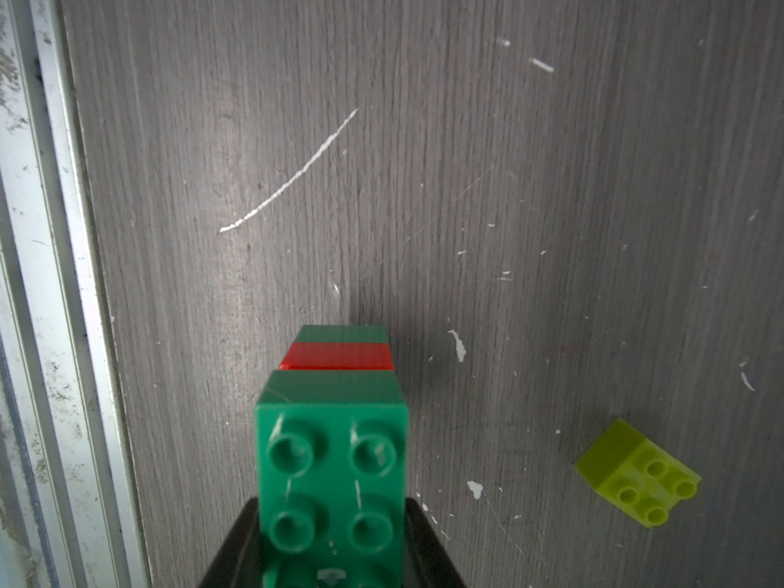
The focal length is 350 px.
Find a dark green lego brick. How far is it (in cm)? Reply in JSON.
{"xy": [629, 470], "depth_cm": 15.5}
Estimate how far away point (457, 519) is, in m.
0.19
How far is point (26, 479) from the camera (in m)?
0.21
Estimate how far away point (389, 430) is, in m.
0.07
